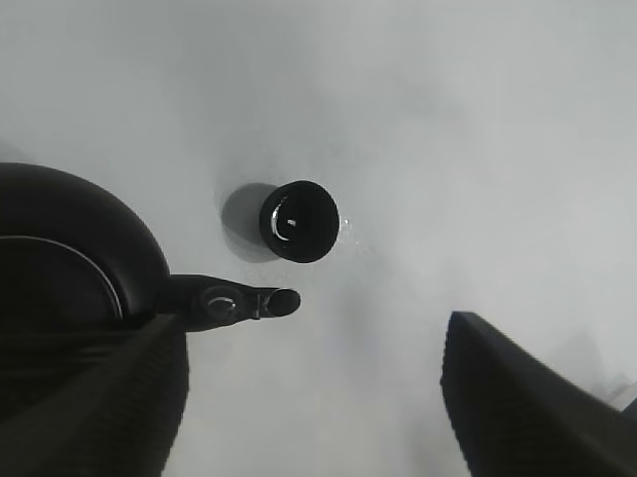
Prompt: The spot at pixel (284, 12) from the spot at pixel (273, 35), distance? (Unit: m) Round it.
Response: roughly 0.02m

Prompt: How far away from the viewer does the spot at pixel (462, 390) sit? (Unit: m) Round it.
Response: roughly 0.11m

Prompt: Do you think the spot at pixel (273, 35) or the spot at pixel (454, 216) is closer to the camera?
Response: the spot at pixel (273, 35)

Prompt: I need to know which is nearer the camera, the spot at pixel (517, 413) or the spot at pixel (419, 448).
Response: the spot at pixel (517, 413)

Prompt: Determine whether the spot at pixel (86, 454) is positioned at a distance of less than 0.2m from the camera. (Y/N)
Response: Y

Prompt: What's the distance to the spot at pixel (284, 12) from the camera position? (Unit: m) Round it.
Response: roughly 0.35m

